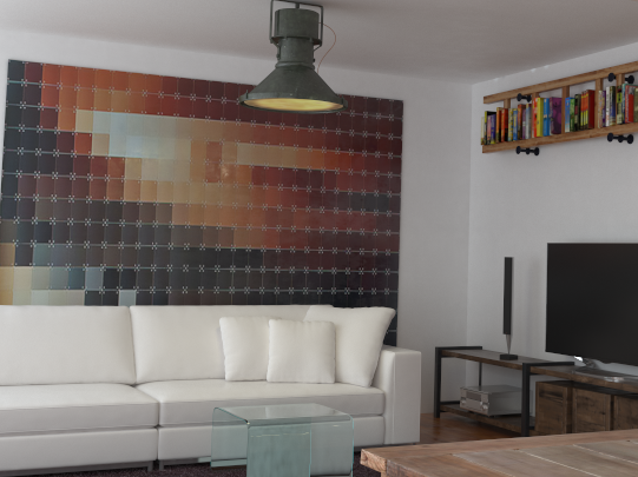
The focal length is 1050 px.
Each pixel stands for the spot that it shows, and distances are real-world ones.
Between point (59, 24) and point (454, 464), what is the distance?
496 centimetres

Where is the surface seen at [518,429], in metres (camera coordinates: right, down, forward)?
(1.27, 1.22, 6.68)

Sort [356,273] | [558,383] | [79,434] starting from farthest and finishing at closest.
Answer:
[356,273]
[558,383]
[79,434]

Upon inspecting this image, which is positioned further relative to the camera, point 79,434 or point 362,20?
point 362,20

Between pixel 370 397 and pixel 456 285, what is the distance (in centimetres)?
209

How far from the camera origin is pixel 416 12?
568 cm

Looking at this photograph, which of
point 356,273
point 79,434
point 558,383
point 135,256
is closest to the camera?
point 79,434

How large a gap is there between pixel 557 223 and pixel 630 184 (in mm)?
788

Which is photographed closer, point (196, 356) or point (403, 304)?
point (196, 356)

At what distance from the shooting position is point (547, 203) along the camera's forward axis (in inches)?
276

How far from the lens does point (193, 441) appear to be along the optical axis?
5.66 m

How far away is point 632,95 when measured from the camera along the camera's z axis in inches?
236

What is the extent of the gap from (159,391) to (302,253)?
1917mm

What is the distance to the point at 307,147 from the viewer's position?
745cm

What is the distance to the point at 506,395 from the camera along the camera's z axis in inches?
277

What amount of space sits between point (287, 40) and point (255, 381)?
2027 mm

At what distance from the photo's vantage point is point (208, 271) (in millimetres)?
7178

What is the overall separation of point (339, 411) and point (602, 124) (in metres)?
2.39

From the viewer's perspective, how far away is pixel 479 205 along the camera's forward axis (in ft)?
25.7

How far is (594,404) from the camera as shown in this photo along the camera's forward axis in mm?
6027

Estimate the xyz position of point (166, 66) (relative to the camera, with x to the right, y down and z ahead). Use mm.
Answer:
(-1013, -1155, 7077)

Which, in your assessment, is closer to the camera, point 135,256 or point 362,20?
point 362,20

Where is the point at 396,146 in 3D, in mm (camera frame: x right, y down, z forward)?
(577, -682, 7725)
